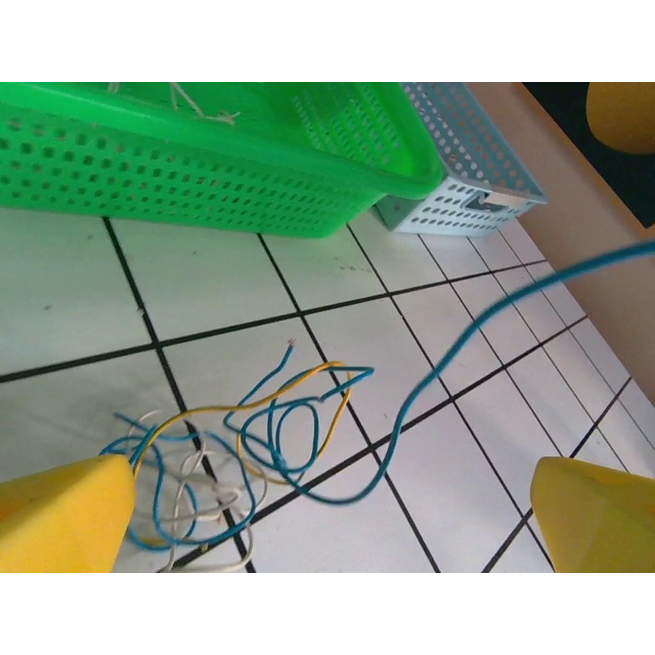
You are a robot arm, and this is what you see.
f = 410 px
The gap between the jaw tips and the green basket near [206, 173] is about 169mm.
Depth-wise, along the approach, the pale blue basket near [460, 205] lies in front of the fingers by 338mm.
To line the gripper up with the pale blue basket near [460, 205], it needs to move 129mm right.
